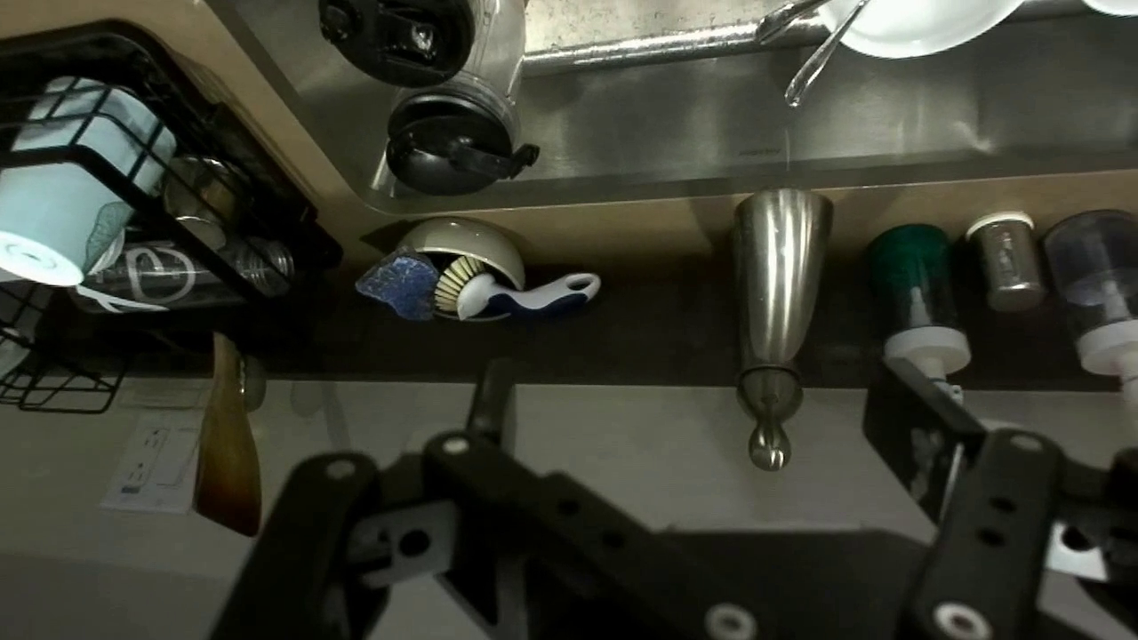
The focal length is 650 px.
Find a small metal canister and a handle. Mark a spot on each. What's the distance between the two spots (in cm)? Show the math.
Small metal canister: pixel (1001, 238), depth ~ 51.7 cm
Handle: pixel (815, 63), depth ~ 55.4 cm
Offset in the image plane ~ 20.3 cm
Depth offset = 55.4 - 51.7 = 3.7 cm
Total distance = sqrt(offset in the image plane**2 + depth offset**2) = sqrt(20.3**2 + 3.7**2) = 20.6 cm
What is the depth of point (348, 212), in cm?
62.2
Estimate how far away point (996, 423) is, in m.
0.559
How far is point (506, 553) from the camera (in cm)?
9.5
